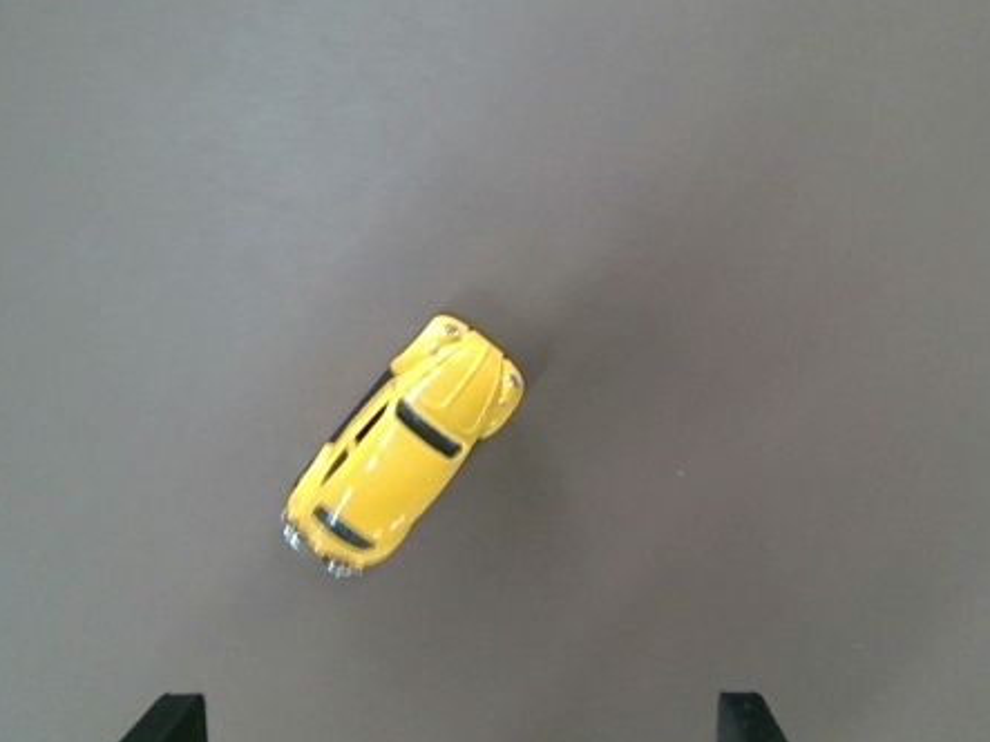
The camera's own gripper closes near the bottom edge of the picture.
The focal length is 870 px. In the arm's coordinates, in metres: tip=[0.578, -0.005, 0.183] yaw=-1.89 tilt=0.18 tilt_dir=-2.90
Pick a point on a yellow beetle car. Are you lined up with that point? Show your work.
Yellow beetle car: pixel (450, 392)
Where the gripper would land: (447, 442)
Offset right in the picture: about 0.002 m
Offset up in the picture: about 0.019 m
Picture right, in the arm's axes = (cos(yaw), sin(yaw)) = (cos(-1.89), sin(-1.89)) = (-0.314, -0.949)
Picture up, in the arm's axes = (-sin(yaw), cos(yaw)) = (0.949, -0.314)
Move = offset right * picture right + offset up * picture up = 0.002 * (-0.314, -0.949) + 0.019 * (0.949, -0.314) = (0.017, -0.008) m
Goal = tip + move = (0.578, -0.005) + (0.017, -0.008) = (0.595, -0.013) m
Distance to move = sqrt(0.017^2 + (-0.008)^2) = 0.019 m
Lined up (within 0.02 m)? 0.019 < 0.02, so yes
